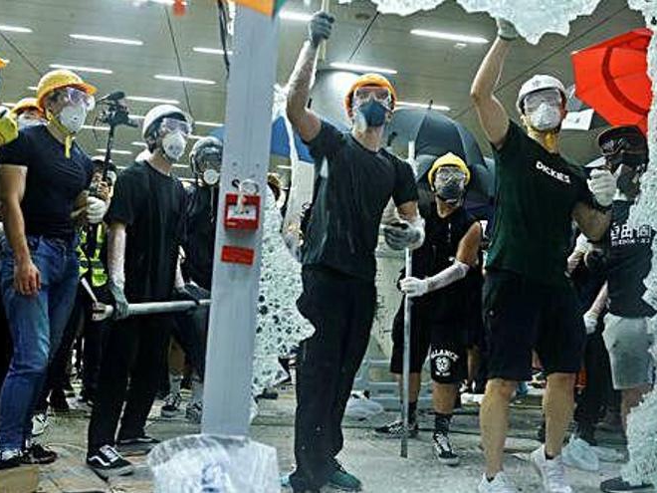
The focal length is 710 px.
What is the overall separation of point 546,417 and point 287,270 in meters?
1.26

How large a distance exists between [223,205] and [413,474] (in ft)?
4.73

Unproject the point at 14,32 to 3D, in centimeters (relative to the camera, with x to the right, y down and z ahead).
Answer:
(-361, -246, 802)

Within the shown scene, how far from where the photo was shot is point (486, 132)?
257cm

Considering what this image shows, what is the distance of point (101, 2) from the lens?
704cm

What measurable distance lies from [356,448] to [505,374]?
628mm

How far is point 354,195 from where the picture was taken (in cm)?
240

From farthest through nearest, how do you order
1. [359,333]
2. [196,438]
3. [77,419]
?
[77,419] → [359,333] → [196,438]

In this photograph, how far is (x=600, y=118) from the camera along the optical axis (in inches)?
122

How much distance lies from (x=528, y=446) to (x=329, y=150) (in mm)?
1539

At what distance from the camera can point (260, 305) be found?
217 cm

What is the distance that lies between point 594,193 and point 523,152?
1.22ft

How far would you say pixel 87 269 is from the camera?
4.20 metres

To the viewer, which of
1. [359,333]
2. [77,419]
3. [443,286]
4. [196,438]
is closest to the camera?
[196,438]

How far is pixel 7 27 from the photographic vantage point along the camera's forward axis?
25.9 feet

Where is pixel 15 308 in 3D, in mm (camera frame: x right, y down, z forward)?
(-1191, 235, 2656)

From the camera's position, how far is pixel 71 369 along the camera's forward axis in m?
5.64

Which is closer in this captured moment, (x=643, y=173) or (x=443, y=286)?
(x=643, y=173)

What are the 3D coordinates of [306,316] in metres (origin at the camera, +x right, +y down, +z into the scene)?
(-0.07, 0.23, 2.30)

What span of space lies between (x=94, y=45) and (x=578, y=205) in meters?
7.02

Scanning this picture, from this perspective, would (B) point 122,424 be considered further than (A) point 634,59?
Yes

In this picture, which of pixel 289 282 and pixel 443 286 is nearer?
pixel 289 282

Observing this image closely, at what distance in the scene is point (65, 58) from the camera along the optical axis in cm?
879
